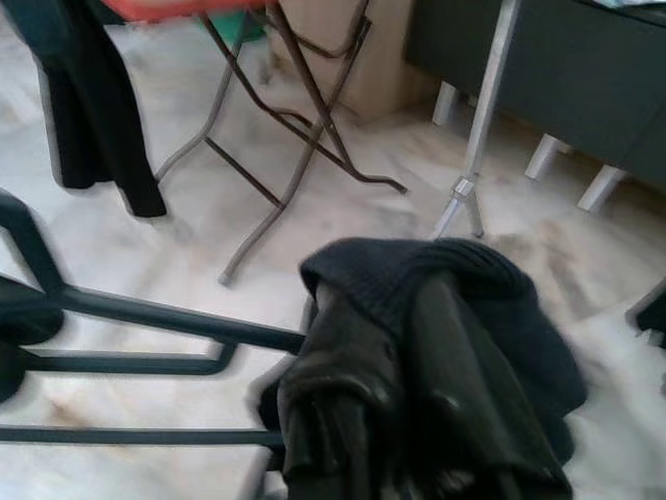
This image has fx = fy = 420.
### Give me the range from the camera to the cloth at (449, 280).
8.3 cm, roughly.

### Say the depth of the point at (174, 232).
Looks like 114.5 cm.

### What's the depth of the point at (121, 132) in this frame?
Maybe 61.0 cm.

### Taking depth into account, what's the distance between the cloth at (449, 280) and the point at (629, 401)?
Best guess: 108.3 cm.

